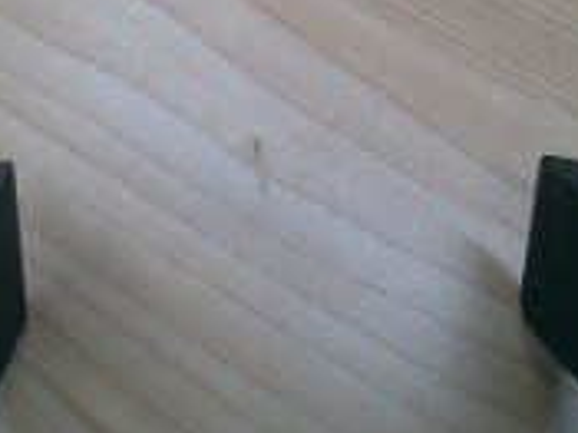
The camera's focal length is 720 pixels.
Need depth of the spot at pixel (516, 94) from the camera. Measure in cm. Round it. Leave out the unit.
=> 13
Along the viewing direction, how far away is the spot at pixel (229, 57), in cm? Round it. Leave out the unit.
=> 13
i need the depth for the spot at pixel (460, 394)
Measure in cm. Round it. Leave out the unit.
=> 11
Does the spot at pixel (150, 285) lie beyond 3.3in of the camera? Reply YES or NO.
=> YES
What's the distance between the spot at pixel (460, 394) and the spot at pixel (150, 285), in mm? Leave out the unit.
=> 47
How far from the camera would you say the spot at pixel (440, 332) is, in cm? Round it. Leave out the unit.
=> 11
